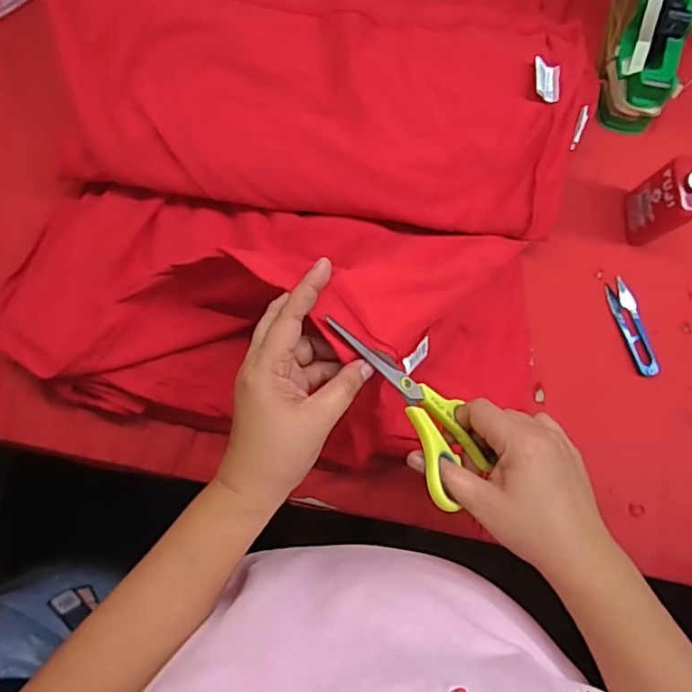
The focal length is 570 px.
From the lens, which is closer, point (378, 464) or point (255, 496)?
point (255, 496)

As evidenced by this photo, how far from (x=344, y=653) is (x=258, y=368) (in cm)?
17.7

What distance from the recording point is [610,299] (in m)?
0.59

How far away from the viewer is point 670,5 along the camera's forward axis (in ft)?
1.80

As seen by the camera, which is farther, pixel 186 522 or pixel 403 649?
pixel 186 522

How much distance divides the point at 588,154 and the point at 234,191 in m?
0.41

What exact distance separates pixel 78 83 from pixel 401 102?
0.28m

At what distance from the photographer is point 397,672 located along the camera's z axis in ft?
0.93

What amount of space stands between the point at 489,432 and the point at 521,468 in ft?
0.12

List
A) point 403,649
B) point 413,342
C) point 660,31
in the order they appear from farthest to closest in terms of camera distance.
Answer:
point 660,31, point 413,342, point 403,649

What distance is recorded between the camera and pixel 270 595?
1.214ft

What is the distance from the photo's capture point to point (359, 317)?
415 mm

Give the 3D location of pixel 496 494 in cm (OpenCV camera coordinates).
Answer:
(10.7, 10.5, 39.8)

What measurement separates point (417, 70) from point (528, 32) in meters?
0.12

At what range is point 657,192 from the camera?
53.7cm

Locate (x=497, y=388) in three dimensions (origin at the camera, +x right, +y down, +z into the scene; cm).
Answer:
(15.3, 4.3, 57.0)

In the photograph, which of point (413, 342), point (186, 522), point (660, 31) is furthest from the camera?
point (660, 31)

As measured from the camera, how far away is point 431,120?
1.684 feet

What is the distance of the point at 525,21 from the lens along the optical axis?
0.53 meters

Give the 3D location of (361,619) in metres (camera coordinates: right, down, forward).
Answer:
(0.010, 0.165, 0.343)

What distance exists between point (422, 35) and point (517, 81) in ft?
0.31

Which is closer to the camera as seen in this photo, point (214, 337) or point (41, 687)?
point (41, 687)

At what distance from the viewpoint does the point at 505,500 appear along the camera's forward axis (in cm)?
39.5
